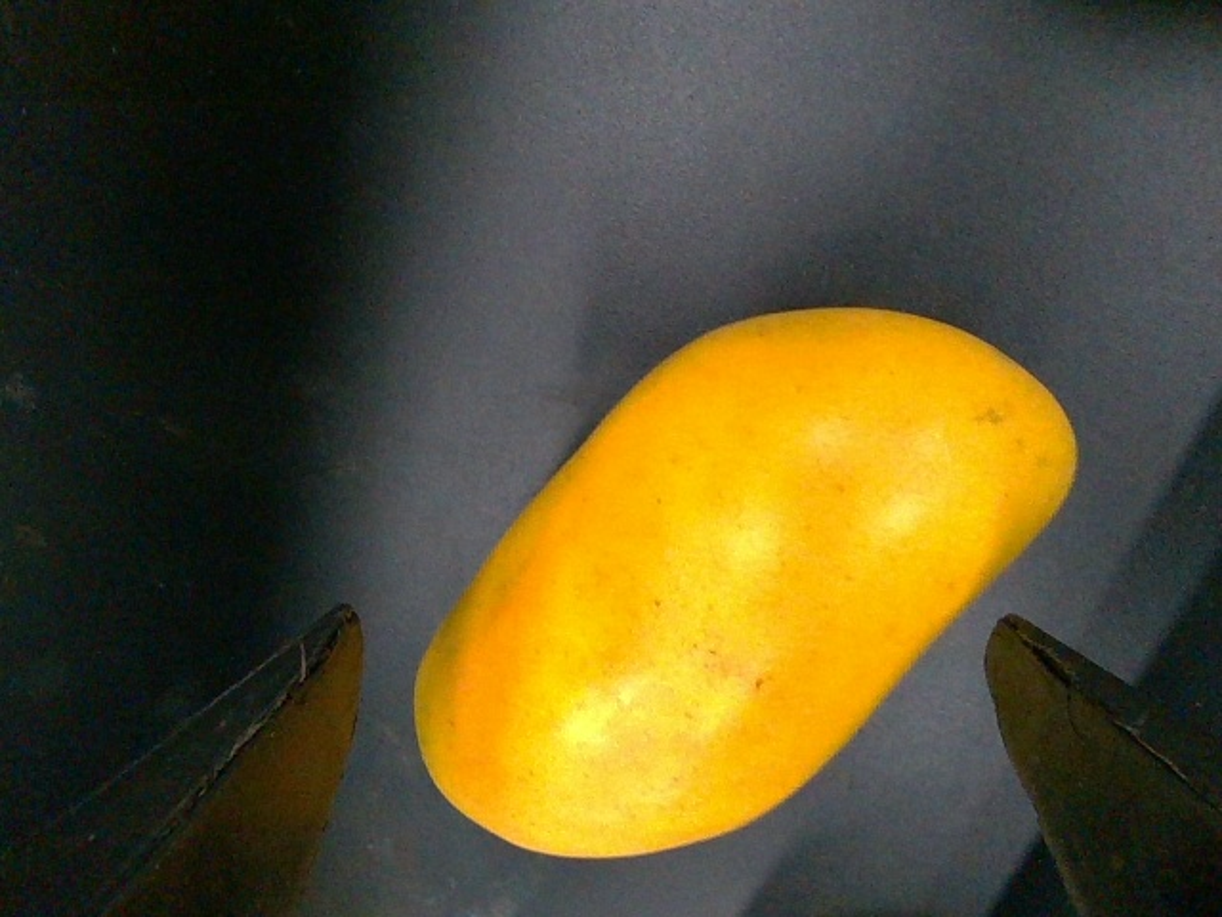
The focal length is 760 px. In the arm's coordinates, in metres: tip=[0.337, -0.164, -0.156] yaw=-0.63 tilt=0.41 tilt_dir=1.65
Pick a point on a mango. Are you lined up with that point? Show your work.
Mango: pixel (749, 579)
Going straight down, the gripper lands at: (671, 638)
Offset right in the image ≈ 0.009 m
Offset up in the image ≈ 0.009 m
Image right, in the arm's axes = (cos(yaw), sin(yaw)) = (cos(-0.63), sin(-0.63)) = (0.808, -0.589)
Image up, in the arm's axes = (-sin(yaw), cos(yaw)) = (0.589, 0.808)
Move = offset right × image right + offset up × image up = 0.009 × (0.808, -0.589) + 0.009 × (0.589, 0.808) = (0.013, 0.002) m
New position = tip + move = (0.337, -0.164) + (0.013, 0.002) = (0.350, -0.162) m
Distance to move = √(0.013² + 0.002²) = 0.013 m
Lined up (within 0.02 m)? 0.013 < 0.02, so yes
